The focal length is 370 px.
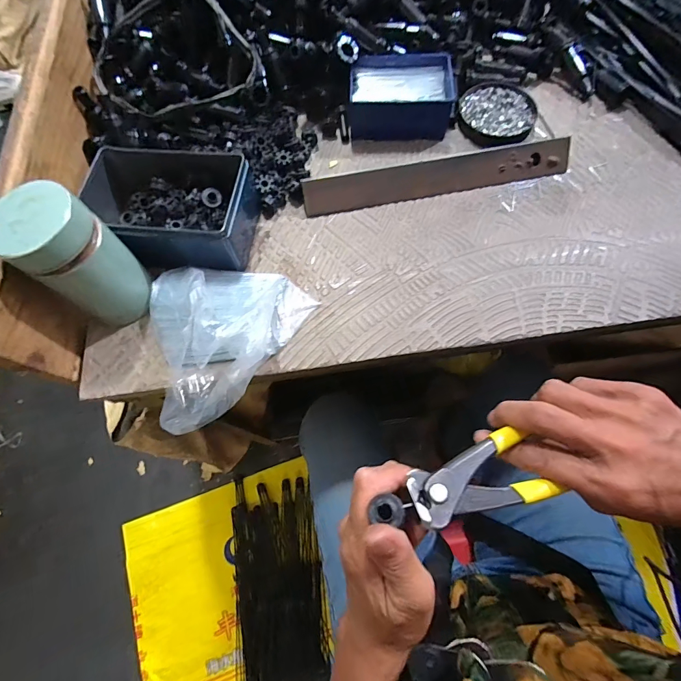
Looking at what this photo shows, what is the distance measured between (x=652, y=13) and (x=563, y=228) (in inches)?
12.01

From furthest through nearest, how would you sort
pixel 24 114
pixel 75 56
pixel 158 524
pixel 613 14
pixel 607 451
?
pixel 158 524
pixel 613 14
pixel 75 56
pixel 24 114
pixel 607 451

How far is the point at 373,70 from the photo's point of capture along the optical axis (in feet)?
1.394

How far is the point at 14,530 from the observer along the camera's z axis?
106.7 cm

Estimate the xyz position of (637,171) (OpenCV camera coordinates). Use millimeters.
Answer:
(324, -185, 402)

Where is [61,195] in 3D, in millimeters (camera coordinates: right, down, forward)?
(-201, -104, 265)

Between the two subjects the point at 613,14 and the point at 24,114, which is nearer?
the point at 24,114

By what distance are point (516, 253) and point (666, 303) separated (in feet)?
0.470

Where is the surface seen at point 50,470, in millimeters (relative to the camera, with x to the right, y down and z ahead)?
(-890, 400, 1129)

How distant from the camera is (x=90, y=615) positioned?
103.1 centimetres

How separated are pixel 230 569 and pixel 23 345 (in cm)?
90.8

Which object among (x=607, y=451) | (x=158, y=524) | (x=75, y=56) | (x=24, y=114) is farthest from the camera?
(x=158, y=524)

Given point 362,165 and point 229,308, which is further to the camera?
point 362,165

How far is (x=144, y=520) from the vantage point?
1.010 meters

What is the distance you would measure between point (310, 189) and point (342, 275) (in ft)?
0.318

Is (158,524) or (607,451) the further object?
(158,524)

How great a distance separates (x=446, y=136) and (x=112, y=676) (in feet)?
4.722

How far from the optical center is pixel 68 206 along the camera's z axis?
264 millimetres

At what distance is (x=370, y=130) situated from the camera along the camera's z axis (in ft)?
1.414

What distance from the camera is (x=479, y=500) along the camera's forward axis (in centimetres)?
21.0

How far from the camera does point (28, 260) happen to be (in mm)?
260

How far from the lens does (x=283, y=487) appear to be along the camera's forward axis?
1.042 meters

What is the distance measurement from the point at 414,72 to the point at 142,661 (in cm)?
132.0
